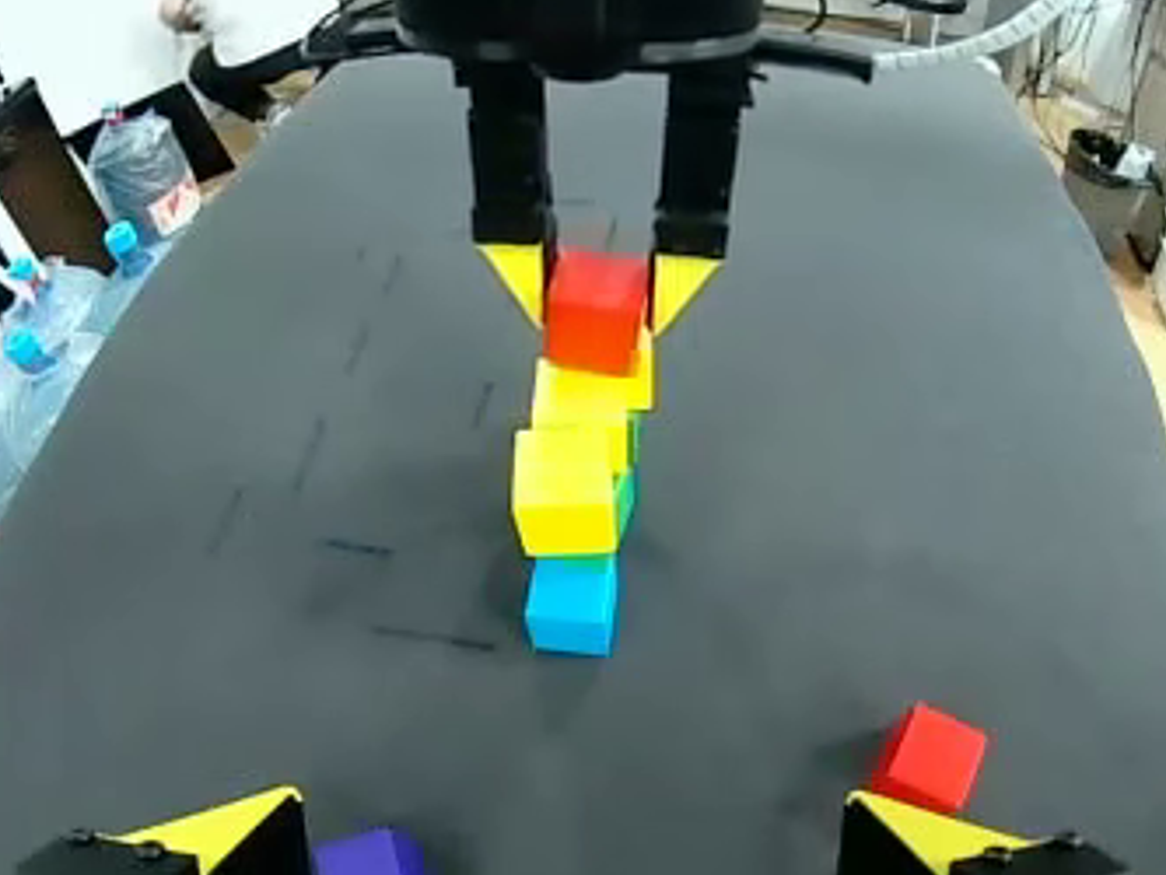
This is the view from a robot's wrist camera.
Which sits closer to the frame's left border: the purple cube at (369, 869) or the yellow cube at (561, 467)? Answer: the purple cube
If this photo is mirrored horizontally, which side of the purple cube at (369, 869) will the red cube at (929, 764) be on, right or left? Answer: left
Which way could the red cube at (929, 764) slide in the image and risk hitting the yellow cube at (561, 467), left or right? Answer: left
